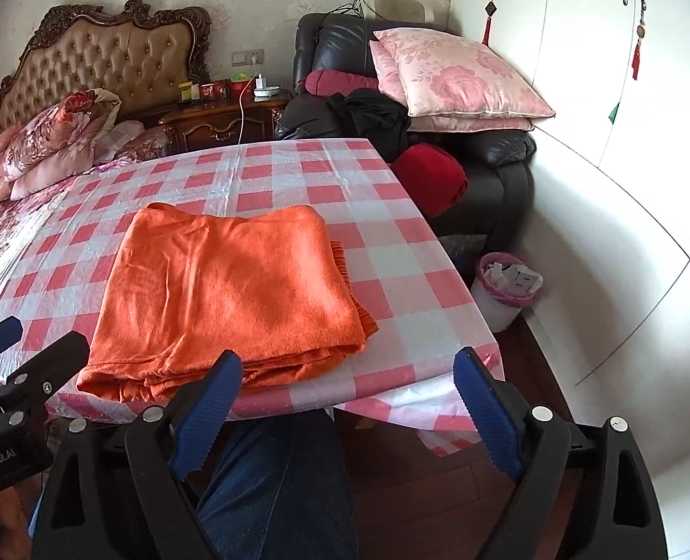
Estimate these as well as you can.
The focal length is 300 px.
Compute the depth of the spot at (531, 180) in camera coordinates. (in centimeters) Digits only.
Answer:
89.4
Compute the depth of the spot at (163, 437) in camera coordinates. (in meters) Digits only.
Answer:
0.062
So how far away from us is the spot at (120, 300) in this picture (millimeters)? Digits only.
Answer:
266
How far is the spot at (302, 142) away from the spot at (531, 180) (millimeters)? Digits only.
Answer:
825
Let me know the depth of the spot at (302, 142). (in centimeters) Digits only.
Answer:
62.6
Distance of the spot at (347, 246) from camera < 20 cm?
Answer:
No.
